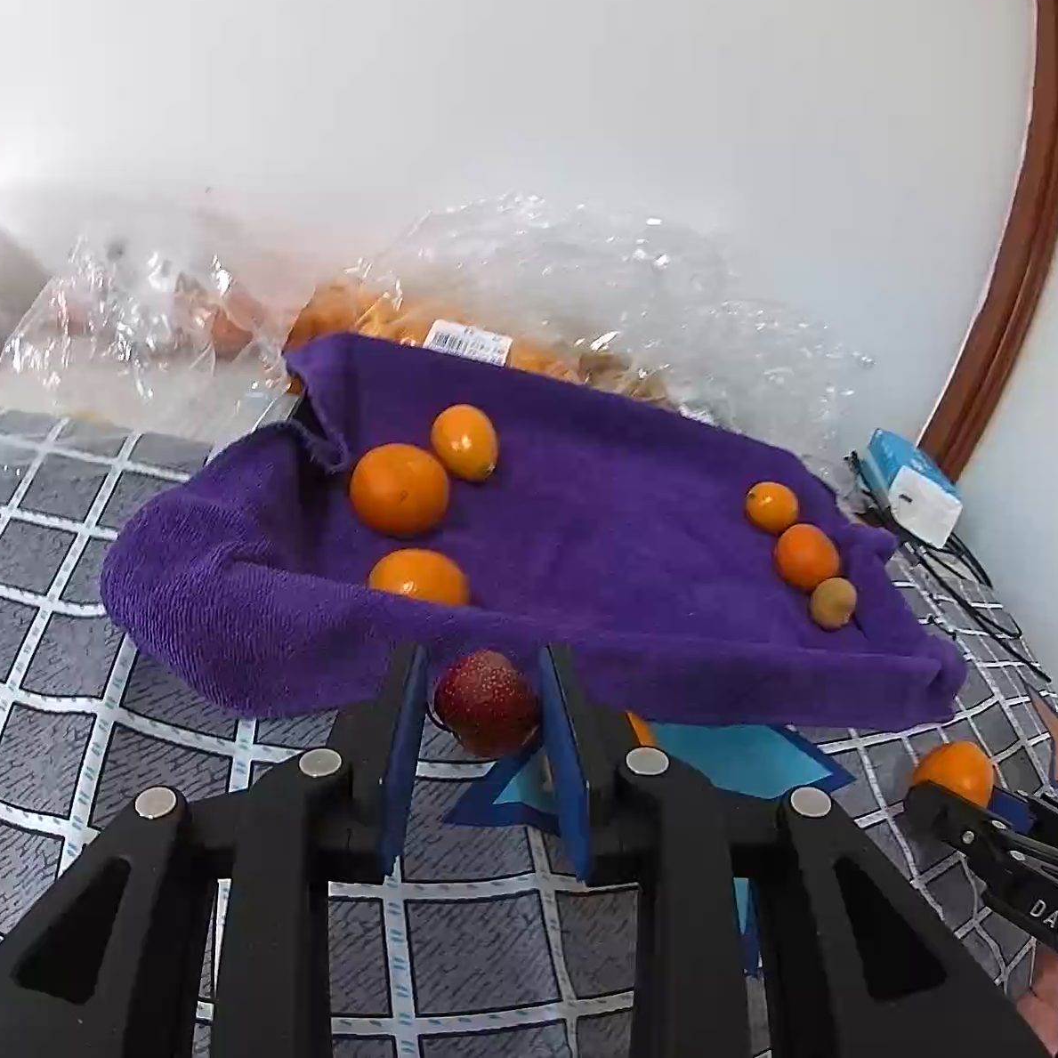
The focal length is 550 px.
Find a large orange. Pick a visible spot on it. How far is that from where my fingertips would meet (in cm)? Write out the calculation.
Where the fingertips would meet: pixel (480, 661), depth ~ 13.1 cm
Large orange: pixel (398, 481), depth ~ 20.9 cm
Ahead = object depth - fingertip depth = 20.9 - 13.1 = 7.8 cm
Right of the fingertips ~ -3.2 cm
Down from the fingertips ~ -4.9 cm
Total distance = sqrt(ahead**2 + right**2 + down**2) = sqrt(7.8**2 + (-3.2)**2 + (-4.9)**2) = 9.8 cm
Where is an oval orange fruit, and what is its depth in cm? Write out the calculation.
Position in the image: (423, 574)
Edge pixels: (376, 564), (467, 583)
Span in the image = sqrt((467 - 376)**2 + (583 - 564)**2) = 93 px
Real span ~ 3.0 cm
Distance from the camera = focal length * real span / span in the image = 550 * 3.0 / 93 = 17.7 cm
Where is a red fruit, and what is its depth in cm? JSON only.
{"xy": [487, 702], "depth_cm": 10.4}
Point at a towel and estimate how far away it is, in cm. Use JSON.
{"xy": [605, 537], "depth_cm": 26.1}
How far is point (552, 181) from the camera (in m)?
0.39
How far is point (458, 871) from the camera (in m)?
0.13
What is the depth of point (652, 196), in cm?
39.6
